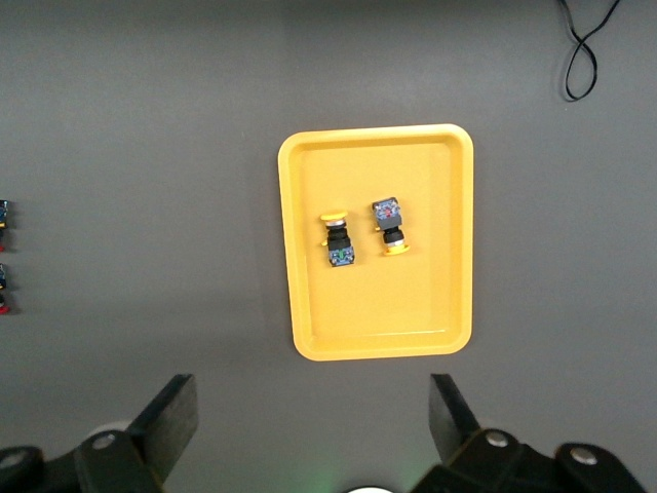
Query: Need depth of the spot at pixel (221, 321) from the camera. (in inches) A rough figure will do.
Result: 24 inches
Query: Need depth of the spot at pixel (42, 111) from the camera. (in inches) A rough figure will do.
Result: 22 inches
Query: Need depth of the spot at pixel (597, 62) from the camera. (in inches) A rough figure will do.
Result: 21 inches
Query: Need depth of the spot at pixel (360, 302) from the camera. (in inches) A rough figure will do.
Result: 24 inches
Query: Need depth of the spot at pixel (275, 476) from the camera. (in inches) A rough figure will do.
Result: 27 inches
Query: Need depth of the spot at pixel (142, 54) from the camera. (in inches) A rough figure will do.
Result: 21 inches
